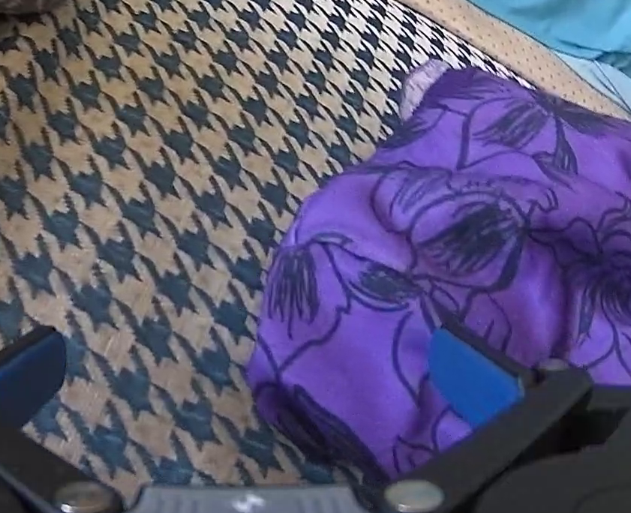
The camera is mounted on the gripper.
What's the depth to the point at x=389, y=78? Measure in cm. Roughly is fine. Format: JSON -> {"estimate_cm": 33}
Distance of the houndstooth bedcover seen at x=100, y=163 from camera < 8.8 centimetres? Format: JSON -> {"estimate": false}
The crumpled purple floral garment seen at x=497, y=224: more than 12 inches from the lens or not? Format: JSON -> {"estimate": false}
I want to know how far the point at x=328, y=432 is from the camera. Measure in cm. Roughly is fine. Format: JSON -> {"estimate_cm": 19}
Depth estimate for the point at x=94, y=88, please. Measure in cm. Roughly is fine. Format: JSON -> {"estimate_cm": 23}
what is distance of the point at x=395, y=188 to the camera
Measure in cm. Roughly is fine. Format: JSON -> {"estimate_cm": 21}
